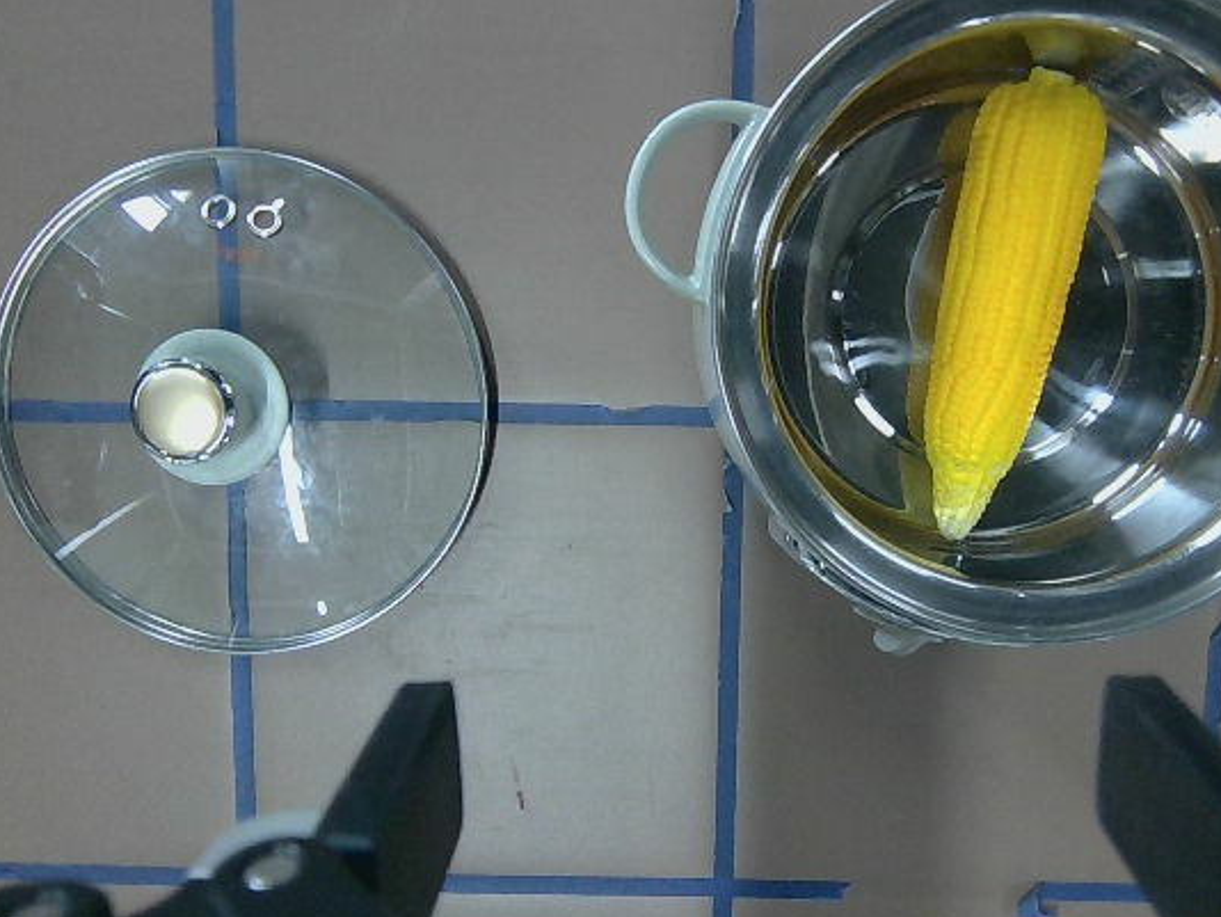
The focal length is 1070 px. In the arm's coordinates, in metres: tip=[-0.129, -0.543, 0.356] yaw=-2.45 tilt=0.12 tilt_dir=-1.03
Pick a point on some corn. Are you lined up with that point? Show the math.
Corn: pixel (1034, 161)
Going straight down, the gripper lands at: (728, 466)
Gap right in the picture ≈ 0.118 m
Gap up in the picture ≈ 0.125 m
Picture right, in the arm's axes = (cos(yaw), sin(yaw)) = (cos(-2.45), sin(-2.45)) = (-0.770, -0.638)
Picture up, in the arm's axes = (-sin(yaw), cos(yaw)) = (0.638, -0.770)
Move = gap right · picture right + gap up · picture up = 0.118 · (-0.770, -0.638) + 0.125 · (0.638, -0.770) = (-0.011, -0.172) m
Target = tip + move = (-0.129, -0.543) + (-0.011, -0.172) = (-0.140, -0.715) m
Length of the move = √((-0.011)² + (-0.172)²) = 0.172 m
Lined up (within 0.02 m)? 0.172 ≥ 0.02, so no
